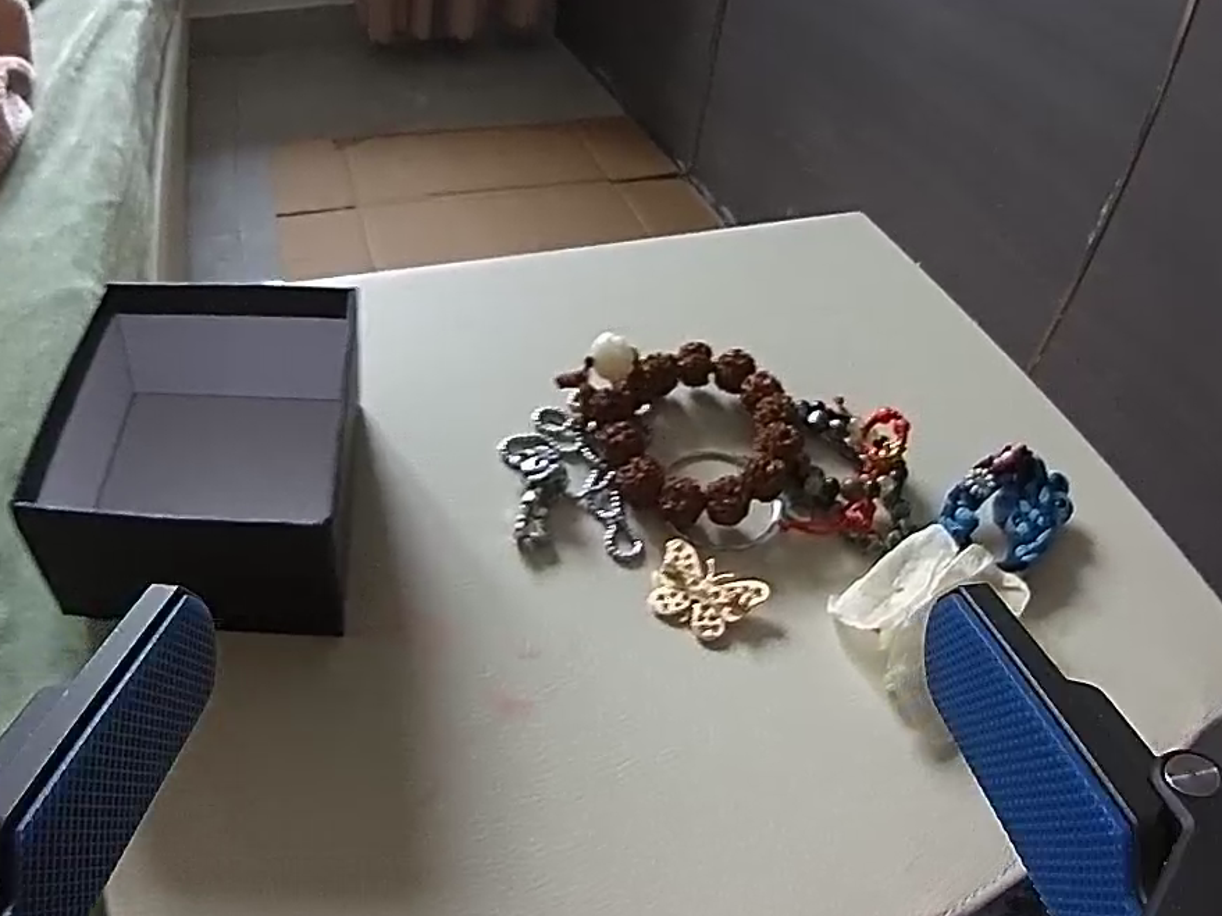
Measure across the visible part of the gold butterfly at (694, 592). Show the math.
Actual size ≈ 3.4 cm
Endpoints: (657, 573), (741, 617)
Apparent size = √((741 - 657)² + (617 - 573)²) = 95 px
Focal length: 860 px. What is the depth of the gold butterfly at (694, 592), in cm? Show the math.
Distance from the camera = focal length · actual size / apparent size = 860 · 3.4 / 95 = 30.8 cm
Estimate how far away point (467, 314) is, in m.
0.403
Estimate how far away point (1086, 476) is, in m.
0.346
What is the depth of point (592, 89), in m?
1.687
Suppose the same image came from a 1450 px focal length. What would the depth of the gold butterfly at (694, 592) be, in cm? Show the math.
Distance from the camera = focal length · actual size / apparent size = 1450 · 3.4 / 95 = 51.9 cm
